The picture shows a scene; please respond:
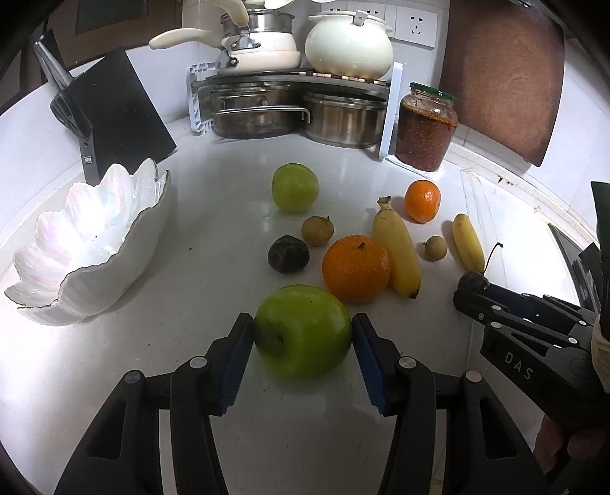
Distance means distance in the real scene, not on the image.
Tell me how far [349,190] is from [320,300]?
0.200 m

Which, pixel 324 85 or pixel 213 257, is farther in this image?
pixel 324 85

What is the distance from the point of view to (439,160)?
1.060 ft

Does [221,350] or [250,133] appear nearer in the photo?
[221,350]

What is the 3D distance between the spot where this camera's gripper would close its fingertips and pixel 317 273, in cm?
5.7

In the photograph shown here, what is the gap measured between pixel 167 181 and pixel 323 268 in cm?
14.1

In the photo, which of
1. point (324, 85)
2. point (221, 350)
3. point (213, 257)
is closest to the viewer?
point (221, 350)

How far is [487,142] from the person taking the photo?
33.7cm

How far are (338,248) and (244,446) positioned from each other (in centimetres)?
13.5

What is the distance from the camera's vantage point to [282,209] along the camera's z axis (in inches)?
8.79

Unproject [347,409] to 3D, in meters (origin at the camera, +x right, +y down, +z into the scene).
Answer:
(0.026, 0.086, 0.112)

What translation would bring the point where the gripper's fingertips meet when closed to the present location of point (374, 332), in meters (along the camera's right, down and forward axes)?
(0.032, -0.003, -0.036)

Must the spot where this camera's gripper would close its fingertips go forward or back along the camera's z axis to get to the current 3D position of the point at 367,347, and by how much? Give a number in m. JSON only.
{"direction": "back", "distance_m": 0.044}

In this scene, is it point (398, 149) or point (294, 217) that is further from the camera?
point (398, 149)

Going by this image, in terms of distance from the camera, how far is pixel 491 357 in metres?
0.084

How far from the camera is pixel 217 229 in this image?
0.213 meters

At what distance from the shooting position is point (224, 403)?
0.204ft

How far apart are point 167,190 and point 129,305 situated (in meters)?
0.099

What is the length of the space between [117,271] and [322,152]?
34.0 cm

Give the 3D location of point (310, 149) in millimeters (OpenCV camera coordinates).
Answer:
(15, -186, 367)

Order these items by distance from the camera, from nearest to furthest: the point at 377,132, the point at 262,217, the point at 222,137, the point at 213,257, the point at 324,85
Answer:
1. the point at 213,257
2. the point at 262,217
3. the point at 324,85
4. the point at 377,132
5. the point at 222,137

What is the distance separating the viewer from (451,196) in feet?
0.957

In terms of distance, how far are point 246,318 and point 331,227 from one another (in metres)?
0.113

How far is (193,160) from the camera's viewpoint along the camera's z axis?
0.334 metres

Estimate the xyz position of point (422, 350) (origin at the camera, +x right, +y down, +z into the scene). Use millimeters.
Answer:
(82, 63, 137)

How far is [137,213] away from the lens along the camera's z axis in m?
0.192

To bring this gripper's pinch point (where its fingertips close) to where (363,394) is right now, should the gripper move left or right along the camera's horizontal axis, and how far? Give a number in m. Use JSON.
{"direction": "right", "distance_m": 0.036}
